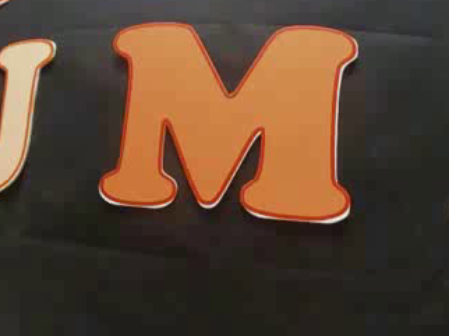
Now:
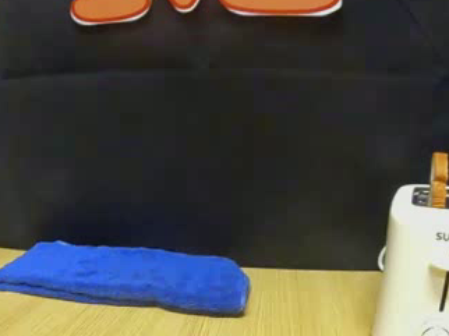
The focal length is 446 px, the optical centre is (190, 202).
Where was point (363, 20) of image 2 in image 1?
[364, 223]
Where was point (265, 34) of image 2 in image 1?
[277, 232]
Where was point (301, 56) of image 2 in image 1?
[306, 252]
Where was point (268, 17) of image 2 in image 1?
[281, 220]
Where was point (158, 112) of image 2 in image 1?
[169, 289]
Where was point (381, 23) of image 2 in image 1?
[380, 224]
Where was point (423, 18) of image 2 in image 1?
[417, 219]
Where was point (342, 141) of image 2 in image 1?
[333, 328]
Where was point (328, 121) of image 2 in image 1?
[323, 311]
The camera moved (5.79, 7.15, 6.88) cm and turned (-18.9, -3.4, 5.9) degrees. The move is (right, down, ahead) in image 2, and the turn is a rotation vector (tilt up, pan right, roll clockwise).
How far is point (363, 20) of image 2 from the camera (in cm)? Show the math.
In image 1: (364, 223)
Lens distortion: too large to triangulate
Depth ≈ 49.2 cm
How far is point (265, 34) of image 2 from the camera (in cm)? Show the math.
In image 1: (277, 232)
Lens distortion: too large to triangulate
Depth ≈ 54.4 cm
